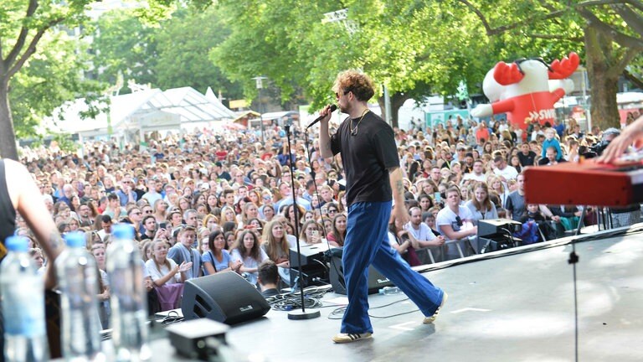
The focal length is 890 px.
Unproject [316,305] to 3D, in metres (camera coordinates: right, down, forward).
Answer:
(-0.04, 0.98, 7.00)

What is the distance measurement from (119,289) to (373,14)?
52.6 feet

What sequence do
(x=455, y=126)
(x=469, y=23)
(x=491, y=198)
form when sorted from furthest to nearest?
1. (x=455, y=126)
2. (x=469, y=23)
3. (x=491, y=198)

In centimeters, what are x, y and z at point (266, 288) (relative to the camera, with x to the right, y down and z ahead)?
(-49, 96, 788)

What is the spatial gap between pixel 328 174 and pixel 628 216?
6561 mm

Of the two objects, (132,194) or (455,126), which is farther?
(455,126)

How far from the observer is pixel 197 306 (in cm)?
665

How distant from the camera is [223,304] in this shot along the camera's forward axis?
21.2 ft

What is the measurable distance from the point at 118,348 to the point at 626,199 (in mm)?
1825

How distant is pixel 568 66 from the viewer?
25938 millimetres

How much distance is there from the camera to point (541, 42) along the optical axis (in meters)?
23.0

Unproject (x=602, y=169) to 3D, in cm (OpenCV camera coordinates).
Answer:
(103, -4, 324)

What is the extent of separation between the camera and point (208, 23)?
61.9 m

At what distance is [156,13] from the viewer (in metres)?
22.5

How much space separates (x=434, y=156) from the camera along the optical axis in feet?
59.1

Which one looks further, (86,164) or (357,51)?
(86,164)

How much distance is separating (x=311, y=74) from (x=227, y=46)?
1082cm

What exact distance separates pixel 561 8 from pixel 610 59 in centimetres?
530

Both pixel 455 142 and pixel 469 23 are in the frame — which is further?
pixel 455 142

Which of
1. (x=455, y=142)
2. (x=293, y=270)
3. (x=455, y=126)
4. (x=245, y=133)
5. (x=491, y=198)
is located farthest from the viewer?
(x=245, y=133)

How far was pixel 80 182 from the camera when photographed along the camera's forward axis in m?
17.1

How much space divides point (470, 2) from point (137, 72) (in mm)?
54380

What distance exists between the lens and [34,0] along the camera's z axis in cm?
2161
